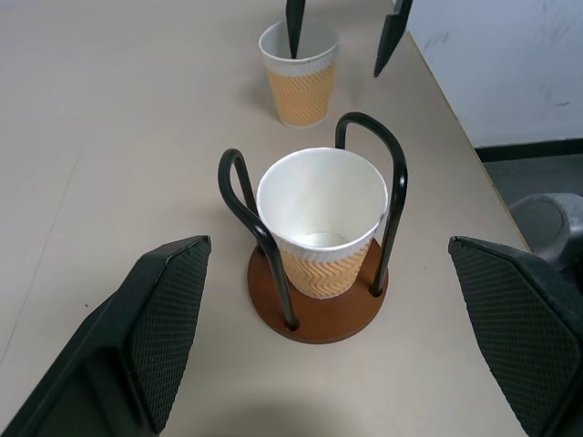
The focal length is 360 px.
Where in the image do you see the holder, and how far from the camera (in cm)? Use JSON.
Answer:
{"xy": [319, 320], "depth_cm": 24.8}

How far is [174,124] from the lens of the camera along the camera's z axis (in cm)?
39.0

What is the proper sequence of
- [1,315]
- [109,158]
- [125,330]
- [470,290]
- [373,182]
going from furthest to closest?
[109,158] > [1,315] > [373,182] > [470,290] > [125,330]

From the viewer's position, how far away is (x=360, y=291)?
25.8 cm

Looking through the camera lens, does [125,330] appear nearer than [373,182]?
Yes

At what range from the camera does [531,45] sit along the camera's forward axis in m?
0.83

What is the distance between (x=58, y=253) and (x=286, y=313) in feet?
0.73

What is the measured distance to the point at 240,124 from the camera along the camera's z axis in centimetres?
38.3

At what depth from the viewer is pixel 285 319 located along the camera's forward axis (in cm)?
25.2

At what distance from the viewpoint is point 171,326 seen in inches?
3.01

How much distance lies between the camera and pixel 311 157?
220 millimetres

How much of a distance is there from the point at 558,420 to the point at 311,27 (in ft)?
1.13

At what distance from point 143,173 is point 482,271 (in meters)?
0.34

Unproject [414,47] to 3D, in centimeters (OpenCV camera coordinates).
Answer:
(14.8, -20.9, 43.1)

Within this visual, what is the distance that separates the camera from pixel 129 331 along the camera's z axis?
61 millimetres

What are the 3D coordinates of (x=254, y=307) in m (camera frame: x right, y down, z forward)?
(-0.027, 0.064, 0.263)

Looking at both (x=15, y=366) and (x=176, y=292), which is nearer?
(x=176, y=292)

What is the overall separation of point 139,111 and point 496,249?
413mm
